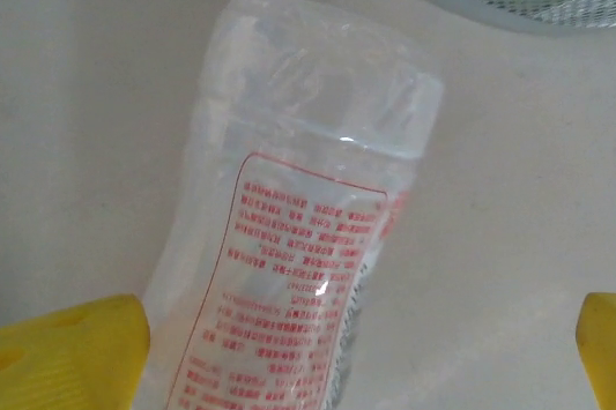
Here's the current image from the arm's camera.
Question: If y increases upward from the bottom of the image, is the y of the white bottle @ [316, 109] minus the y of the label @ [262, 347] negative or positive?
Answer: positive

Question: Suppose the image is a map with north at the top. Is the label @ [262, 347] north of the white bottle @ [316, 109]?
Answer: no

